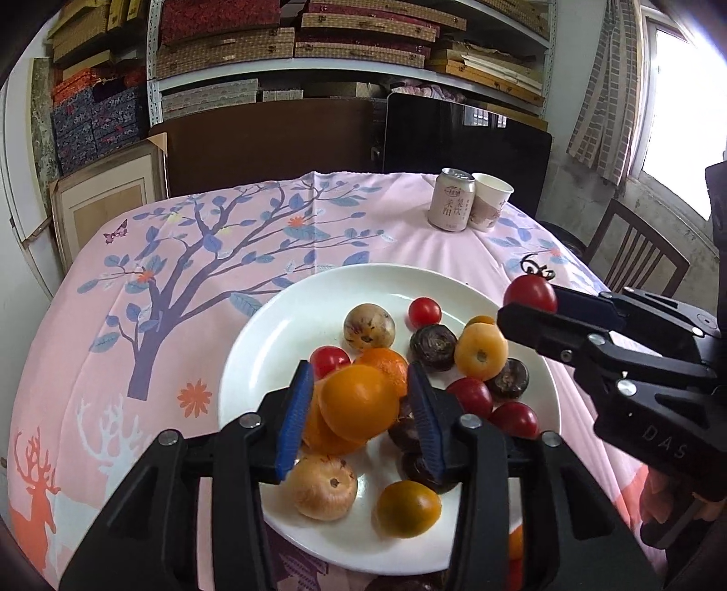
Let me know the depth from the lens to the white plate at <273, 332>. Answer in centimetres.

21.7cm

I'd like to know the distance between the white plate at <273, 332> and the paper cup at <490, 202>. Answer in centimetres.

37.3cm

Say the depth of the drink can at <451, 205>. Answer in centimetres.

38.9cm

